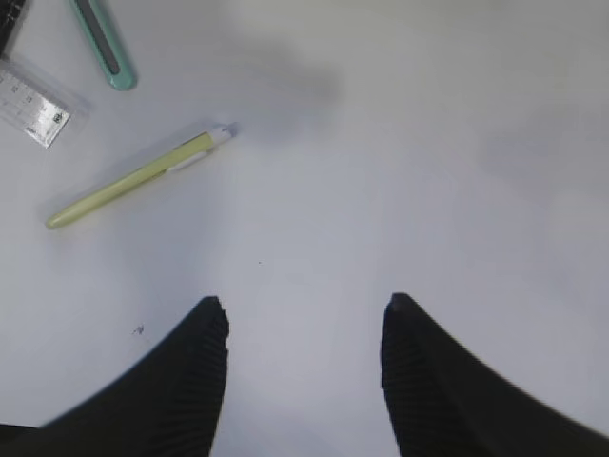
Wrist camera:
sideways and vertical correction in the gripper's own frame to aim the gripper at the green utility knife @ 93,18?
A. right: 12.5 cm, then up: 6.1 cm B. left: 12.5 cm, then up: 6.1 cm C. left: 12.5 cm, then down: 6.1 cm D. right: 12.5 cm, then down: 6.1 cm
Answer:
B
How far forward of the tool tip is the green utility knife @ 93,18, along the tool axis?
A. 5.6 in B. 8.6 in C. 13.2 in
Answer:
B
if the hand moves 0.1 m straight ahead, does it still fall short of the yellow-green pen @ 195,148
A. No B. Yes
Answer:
B
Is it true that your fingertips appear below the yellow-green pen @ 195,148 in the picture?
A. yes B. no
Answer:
A
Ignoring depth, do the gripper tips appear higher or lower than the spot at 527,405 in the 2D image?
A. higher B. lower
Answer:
A
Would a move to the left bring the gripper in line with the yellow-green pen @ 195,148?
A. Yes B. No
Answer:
A
